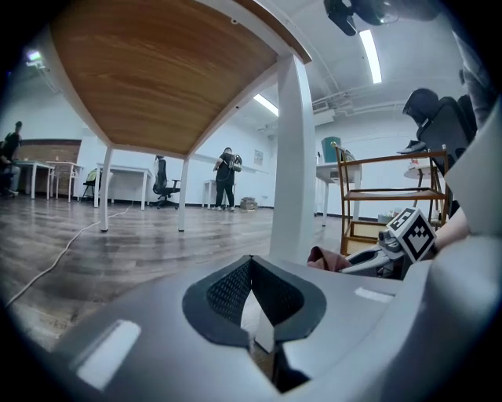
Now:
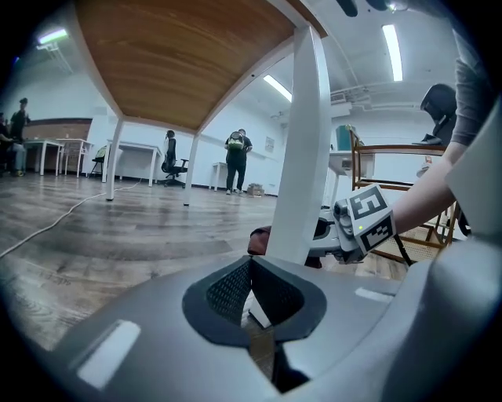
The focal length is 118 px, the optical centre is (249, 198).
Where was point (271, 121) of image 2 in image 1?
[258, 134]
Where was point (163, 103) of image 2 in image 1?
[150, 132]
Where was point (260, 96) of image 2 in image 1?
[245, 111]
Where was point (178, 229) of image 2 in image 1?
[177, 262]
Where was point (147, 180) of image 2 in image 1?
[139, 203]
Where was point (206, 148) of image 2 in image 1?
[197, 166]
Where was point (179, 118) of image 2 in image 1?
[167, 145]
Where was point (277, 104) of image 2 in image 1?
[263, 117]
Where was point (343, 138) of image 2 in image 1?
[329, 150]
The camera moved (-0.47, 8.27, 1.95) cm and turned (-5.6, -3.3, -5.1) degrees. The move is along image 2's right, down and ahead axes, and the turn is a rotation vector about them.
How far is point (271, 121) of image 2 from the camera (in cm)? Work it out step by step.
Same point in image 1: (258, 134)
Lens distortion: too large to triangulate
Depth ≈ 392.2 cm
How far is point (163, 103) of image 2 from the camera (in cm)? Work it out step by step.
Same point in image 1: (150, 132)
Lens distortion: too large to triangulate
Depth ≈ 51.6 cm
